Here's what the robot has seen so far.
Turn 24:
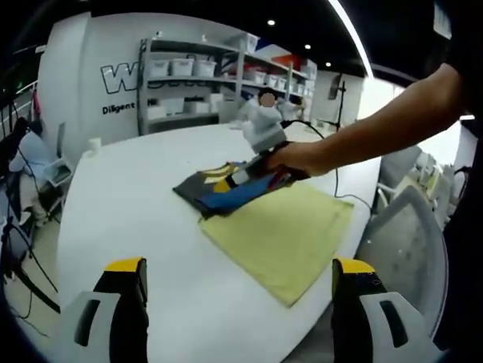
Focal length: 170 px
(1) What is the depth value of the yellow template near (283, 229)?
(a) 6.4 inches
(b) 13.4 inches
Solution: (b)
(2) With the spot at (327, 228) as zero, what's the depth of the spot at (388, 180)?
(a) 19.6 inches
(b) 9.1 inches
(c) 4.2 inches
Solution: (a)
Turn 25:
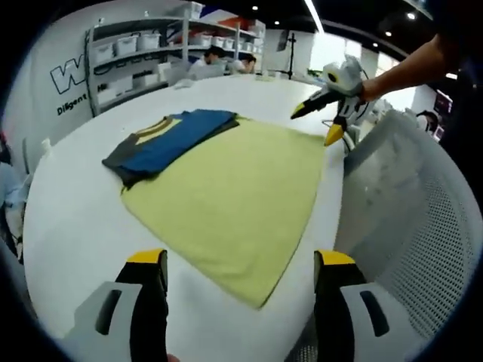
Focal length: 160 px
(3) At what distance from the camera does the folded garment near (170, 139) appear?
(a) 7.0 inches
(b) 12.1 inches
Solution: (b)
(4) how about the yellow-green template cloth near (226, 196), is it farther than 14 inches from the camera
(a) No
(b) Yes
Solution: (a)
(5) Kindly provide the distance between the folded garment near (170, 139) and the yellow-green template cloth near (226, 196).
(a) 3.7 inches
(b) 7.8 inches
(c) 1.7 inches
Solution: (b)
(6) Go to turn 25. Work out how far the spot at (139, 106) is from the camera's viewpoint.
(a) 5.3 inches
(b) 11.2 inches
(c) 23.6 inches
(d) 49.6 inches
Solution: (c)
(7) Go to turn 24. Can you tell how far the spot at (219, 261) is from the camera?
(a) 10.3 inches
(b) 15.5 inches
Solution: (a)
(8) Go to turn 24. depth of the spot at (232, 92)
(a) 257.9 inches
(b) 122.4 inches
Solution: (b)
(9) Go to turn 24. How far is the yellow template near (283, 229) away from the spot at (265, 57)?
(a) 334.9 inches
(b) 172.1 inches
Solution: (b)
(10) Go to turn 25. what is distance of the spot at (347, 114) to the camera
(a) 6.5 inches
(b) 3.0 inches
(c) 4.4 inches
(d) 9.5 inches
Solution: (d)
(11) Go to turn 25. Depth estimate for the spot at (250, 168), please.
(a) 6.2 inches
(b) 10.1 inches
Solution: (b)
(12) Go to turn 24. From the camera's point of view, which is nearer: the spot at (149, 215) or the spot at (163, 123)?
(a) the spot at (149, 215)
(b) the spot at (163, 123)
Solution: (a)
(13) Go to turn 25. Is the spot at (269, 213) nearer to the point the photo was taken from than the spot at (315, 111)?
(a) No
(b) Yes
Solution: (b)
